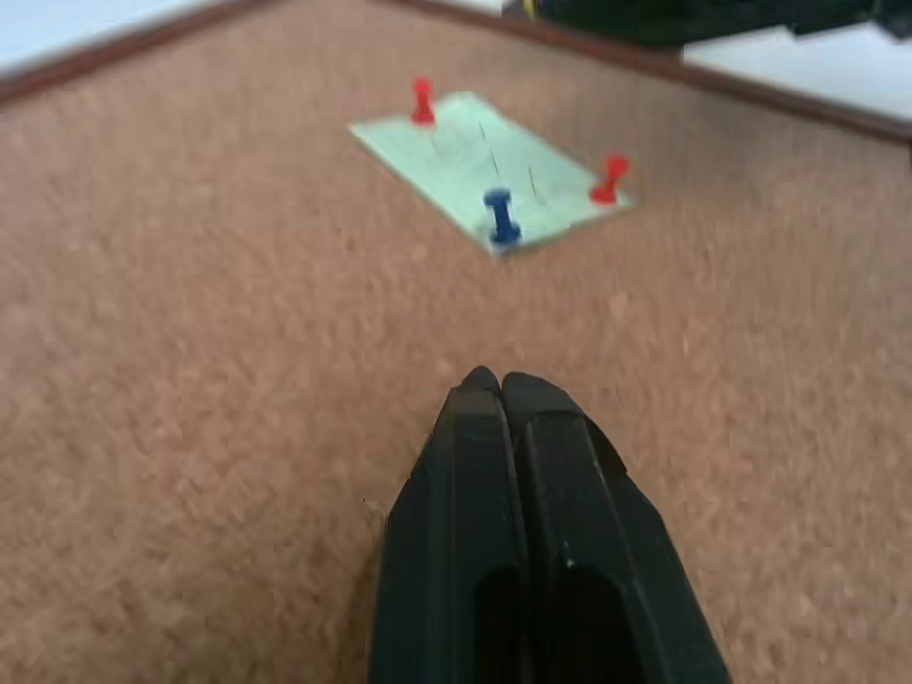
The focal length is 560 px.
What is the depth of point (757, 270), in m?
0.143
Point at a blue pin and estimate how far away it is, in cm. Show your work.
Location: (500, 215)
Opposite edges: (495, 187), (508, 245)
Size in the image = sqrt((508 - 495)**2 + (245 - 187)**2) = 59 px
True size ~ 1.5 cm
Depth = focal length * true size / size in the image = 560 * 1.5 / 59 = 14.2 cm
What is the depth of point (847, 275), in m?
0.144
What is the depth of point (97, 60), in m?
0.191
